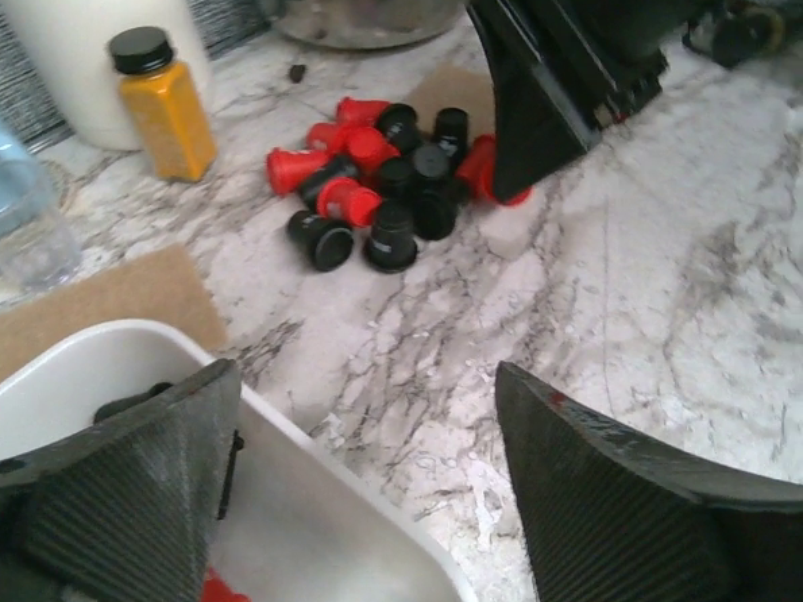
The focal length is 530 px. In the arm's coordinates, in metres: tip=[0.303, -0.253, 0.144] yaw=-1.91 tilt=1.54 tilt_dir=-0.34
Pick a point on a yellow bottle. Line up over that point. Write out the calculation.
Yellow bottle: pixel (157, 87)
Going straight down, the gripper lands at: (365, 469)
Gap right in the picture ≈ -0.144 m
Gap up in the picture ≈ 0.264 m
Picture right, in the arm's axes = (cos(yaw), sin(yaw)) = (cos(-1.91), sin(-1.91)) = (-0.333, -0.943)
Picture up, in the arm's axes = (-sin(yaw), cos(yaw)) = (0.943, -0.333)
Move = gap right × picture right + gap up × picture up = -0.144 × (-0.333, -0.943) + 0.264 × (0.943, -0.333) = (0.297, 0.048) m
New position = tip + move = (0.303, -0.253) + (0.297, 0.048) = (0.600, -0.205) m
Distance to move = √(0.297² + 0.048²) = 0.301 m
Already lined up (within 0.02 m)? 0.301 ≥ 0.02, so no
